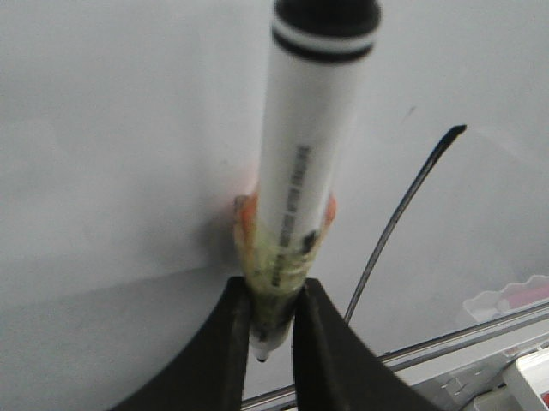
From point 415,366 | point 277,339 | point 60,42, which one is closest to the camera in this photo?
point 60,42

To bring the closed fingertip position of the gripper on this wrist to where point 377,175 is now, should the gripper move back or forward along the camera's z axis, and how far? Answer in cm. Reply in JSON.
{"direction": "forward", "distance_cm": 1.9}

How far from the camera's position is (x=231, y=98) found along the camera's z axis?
9.6 centimetres

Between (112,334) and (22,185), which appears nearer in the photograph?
(22,185)

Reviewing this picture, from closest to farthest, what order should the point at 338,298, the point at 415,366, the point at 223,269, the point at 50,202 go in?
the point at 50,202
the point at 223,269
the point at 338,298
the point at 415,366

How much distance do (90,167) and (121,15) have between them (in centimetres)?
3.5

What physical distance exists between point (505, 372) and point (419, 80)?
0.437 meters

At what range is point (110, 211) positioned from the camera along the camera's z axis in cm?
10.5

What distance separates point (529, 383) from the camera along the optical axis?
41.8 cm

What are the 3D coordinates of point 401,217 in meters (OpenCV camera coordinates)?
(0.047, 0.011, 0.157)

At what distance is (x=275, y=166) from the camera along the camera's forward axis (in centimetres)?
8.4

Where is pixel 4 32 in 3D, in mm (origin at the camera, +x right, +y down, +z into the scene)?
(-46, -26, 72)

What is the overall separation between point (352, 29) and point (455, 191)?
3.81 inches

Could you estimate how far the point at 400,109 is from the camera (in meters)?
0.119

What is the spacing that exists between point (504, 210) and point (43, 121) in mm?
176

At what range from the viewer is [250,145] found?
10.8 cm

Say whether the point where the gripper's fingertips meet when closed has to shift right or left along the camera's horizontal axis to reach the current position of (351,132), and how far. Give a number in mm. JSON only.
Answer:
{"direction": "right", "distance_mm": 21}

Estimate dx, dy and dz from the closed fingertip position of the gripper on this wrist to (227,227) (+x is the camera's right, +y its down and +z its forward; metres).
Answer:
(-0.014, -0.022, 0.008)

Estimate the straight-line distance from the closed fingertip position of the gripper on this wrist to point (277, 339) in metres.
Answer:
0.009

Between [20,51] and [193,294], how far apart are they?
0.090 m

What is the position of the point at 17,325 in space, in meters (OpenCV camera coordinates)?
(-0.072, 0.039, 0.120)

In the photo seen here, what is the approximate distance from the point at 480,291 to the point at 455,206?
100 mm

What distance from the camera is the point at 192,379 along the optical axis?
0.068m

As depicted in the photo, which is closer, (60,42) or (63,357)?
(60,42)

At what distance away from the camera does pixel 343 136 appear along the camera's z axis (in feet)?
0.359

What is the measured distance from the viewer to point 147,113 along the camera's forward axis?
0.091 m

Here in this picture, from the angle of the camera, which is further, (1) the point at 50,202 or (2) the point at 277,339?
(2) the point at 277,339
